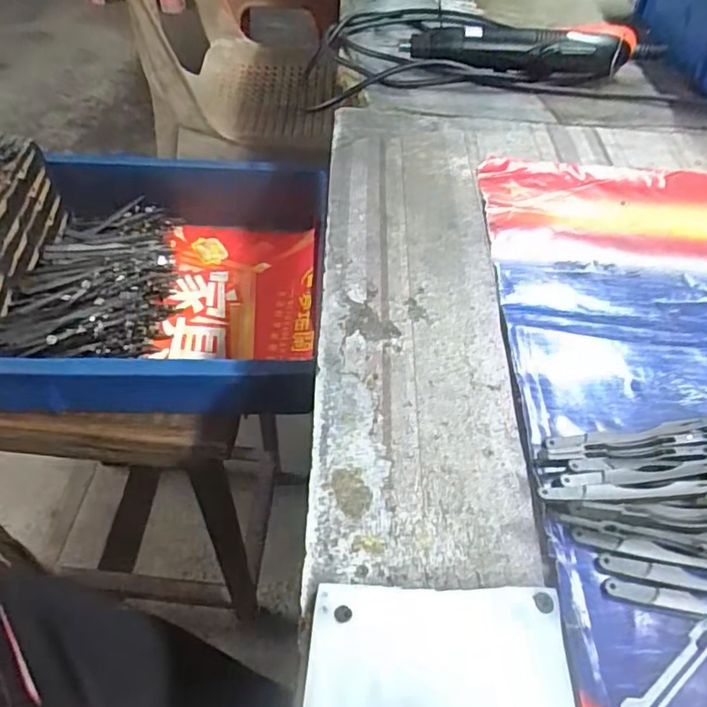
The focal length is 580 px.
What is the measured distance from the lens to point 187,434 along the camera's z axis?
475 millimetres

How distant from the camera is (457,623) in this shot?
8.42 inches

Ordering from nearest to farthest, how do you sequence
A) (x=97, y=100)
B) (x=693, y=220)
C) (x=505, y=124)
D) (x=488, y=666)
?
1. (x=488, y=666)
2. (x=693, y=220)
3. (x=505, y=124)
4. (x=97, y=100)

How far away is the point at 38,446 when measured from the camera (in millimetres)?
492

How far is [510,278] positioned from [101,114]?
69.80 inches

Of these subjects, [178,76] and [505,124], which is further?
[178,76]

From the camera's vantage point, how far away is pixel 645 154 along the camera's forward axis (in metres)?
0.468

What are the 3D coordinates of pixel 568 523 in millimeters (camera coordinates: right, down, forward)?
(90, 71, 244)

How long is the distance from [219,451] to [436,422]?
250 millimetres

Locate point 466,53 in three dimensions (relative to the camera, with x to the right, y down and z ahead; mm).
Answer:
(101, -267, 520)

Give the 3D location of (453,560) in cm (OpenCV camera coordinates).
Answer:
(4.1, 8.4, 23.7)

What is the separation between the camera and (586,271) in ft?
1.208

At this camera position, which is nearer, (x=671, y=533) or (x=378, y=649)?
(x=378, y=649)

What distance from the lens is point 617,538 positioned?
241 millimetres

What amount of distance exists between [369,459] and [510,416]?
7.5cm

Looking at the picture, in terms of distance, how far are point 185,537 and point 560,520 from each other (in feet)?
2.498

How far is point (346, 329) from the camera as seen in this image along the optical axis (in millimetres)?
317

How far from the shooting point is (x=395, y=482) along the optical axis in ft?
0.850

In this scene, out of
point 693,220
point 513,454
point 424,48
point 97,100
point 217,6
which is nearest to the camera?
point 513,454

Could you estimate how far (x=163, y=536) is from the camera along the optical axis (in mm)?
882

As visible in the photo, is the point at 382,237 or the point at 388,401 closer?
the point at 388,401

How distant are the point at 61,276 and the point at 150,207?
0.126 meters

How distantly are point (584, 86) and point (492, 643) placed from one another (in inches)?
19.98
